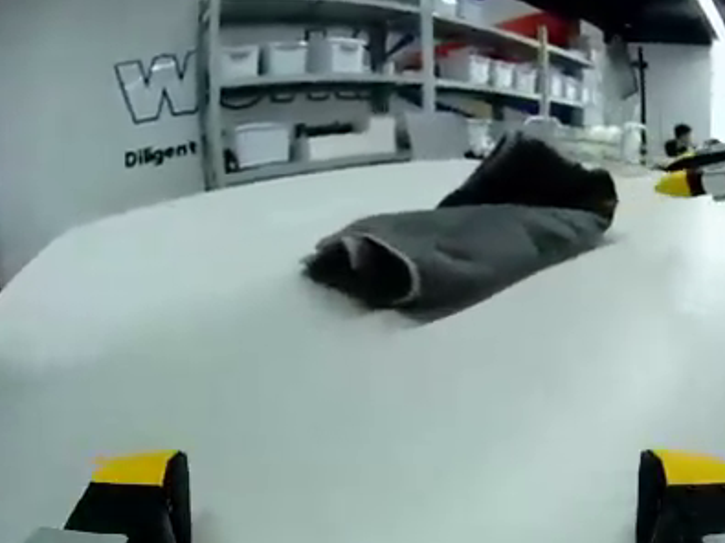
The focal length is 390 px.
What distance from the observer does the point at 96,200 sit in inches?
84.13

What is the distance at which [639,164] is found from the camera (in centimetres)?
103.0

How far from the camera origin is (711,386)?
13.5cm

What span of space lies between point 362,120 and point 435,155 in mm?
912

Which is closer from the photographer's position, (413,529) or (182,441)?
(413,529)

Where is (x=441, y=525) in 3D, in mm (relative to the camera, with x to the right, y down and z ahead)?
(23, 83, 106)

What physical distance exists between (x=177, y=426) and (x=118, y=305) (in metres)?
0.21

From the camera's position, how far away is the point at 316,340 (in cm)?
23.1

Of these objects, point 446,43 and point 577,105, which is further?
point 577,105

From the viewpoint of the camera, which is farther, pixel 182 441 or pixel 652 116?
pixel 652 116

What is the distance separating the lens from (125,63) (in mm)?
1990

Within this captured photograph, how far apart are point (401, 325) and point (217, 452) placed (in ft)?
0.45

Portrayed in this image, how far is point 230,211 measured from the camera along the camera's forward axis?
0.70 meters

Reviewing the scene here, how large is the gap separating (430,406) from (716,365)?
0.560 feet

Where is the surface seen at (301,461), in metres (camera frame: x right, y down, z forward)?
(-0.026, 0.075, 0.141)

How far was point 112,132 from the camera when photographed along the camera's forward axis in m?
2.09

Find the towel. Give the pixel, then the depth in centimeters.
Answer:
(459, 237), 28.5 centimeters

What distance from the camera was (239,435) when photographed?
156 mm

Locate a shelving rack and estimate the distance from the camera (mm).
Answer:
(428,54), 2460 mm
